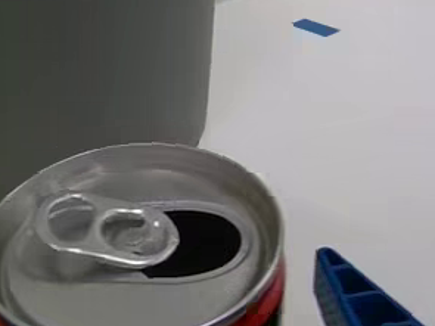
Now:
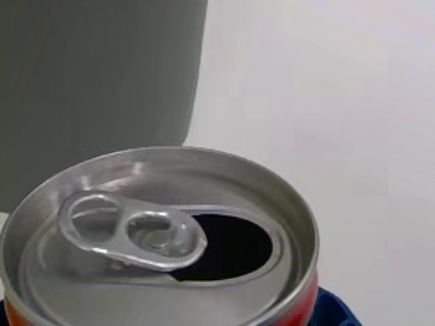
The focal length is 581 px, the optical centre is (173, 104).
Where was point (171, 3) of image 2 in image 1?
out of view
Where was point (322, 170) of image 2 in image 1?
[334, 175]
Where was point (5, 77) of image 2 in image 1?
[6, 29]
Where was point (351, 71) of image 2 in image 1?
[370, 98]
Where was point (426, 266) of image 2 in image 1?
out of view
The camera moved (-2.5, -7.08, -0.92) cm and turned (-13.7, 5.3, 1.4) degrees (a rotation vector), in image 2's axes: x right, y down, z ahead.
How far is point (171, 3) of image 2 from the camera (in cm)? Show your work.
Same point in image 1: out of view, so can't triangulate
Depth by eye: about 23.6 cm
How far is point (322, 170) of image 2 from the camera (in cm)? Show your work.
Same point in image 1: (334, 175)
Lens distortion: small
Without the rotation = (334, 175) rotated by (13.7, -5.3, -1.4) degrees = (277, 32)
Disparity in y = 32 - 170 = -138 px
Pixels from centre = 32 - 104 = -72 px
Depth = (focal length * move down - pixels from centre * move ahead) / disparity = (581 * (-7.08) - (-72) * (-0.92)) / (-138) = (-4113.48 - 66.24) / (-138) = -4179.72 / (-138) = 30.3 cm
